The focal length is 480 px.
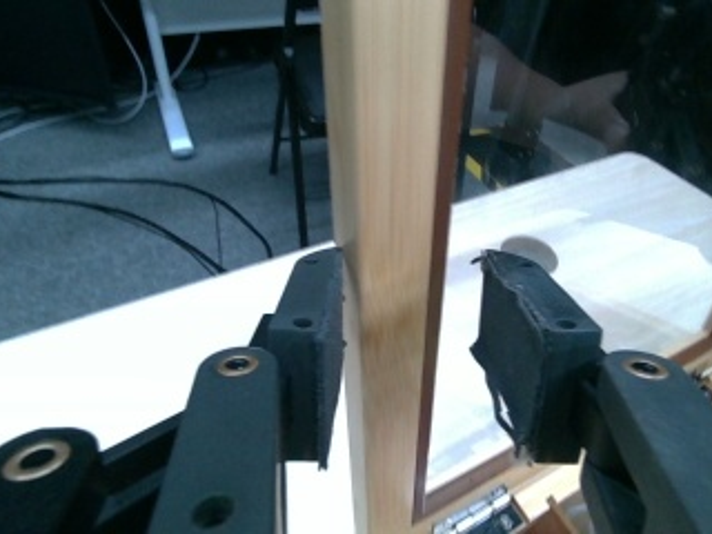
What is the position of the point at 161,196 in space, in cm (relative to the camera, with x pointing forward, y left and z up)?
(142.3, 56.4, 20.4)

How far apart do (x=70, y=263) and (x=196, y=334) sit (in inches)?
42.10

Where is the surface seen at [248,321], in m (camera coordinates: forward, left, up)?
(0.346, 0.076, -0.039)

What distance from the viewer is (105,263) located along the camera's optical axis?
1.228 m

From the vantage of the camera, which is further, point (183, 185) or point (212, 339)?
point (183, 185)

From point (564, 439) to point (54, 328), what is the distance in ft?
1.147

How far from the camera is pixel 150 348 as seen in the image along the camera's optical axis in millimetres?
326

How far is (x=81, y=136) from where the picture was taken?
161.2 centimetres

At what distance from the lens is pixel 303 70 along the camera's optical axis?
1.125 meters

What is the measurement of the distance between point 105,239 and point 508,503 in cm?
131.6

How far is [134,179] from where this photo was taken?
147.5 cm

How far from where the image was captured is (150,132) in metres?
1.665

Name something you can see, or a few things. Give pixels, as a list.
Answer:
- post [392, 167]

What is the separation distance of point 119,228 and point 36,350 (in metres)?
1.100

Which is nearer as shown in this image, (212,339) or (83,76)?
(212,339)

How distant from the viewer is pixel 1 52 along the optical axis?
4.744 ft

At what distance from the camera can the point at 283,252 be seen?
4.261 feet

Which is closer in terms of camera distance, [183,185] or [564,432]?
[564,432]
